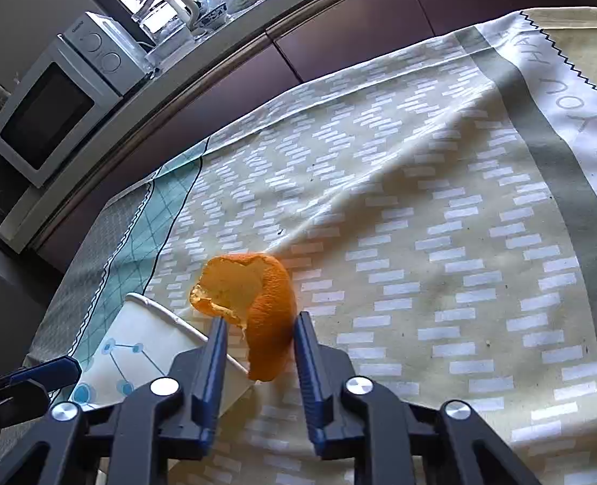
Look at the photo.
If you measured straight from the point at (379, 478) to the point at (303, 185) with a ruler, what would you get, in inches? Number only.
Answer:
7.0
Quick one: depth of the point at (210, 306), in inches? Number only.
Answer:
5.5
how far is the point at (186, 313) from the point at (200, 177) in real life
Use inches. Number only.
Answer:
6.5
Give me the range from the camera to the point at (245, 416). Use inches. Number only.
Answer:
5.0
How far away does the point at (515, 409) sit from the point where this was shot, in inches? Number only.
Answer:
3.0
